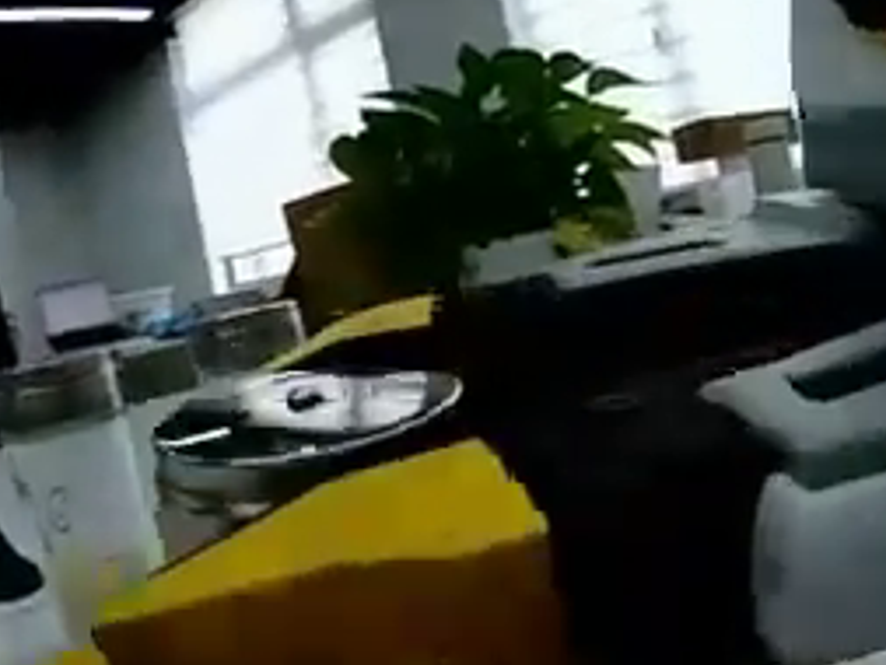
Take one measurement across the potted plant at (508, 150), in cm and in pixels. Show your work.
Physical span ≈ 33.9 cm
Edge pixels: (350, 199), (631, 113)
Span in pixels = √((631 − 350)² + (199 − 113)²) = 294 px
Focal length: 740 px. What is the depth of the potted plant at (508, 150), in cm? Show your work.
Depth = focal length × physical span ÷ span in pixels = 740 × 33.9 ÷ 294 = 85.3 cm
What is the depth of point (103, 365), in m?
0.26
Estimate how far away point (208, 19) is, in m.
3.96
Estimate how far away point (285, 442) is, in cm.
8.5
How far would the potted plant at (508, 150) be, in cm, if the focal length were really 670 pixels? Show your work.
Depth = focal length × physical span ÷ span in pixels = 670 × 33.9 ÷ 294 = 77.3 cm
